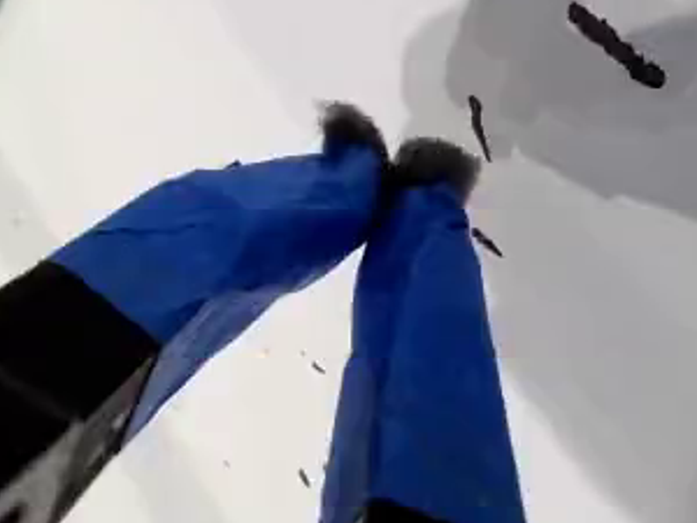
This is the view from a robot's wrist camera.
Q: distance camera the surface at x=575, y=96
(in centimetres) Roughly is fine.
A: ~16 centimetres
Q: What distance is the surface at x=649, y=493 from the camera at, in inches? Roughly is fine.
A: ~7 inches
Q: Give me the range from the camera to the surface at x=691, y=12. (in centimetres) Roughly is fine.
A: ~15 centimetres
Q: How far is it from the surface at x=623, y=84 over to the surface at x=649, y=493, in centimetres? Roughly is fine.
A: ~6 centimetres
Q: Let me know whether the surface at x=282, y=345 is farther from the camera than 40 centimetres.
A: No
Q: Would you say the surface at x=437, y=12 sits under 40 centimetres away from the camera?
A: Yes
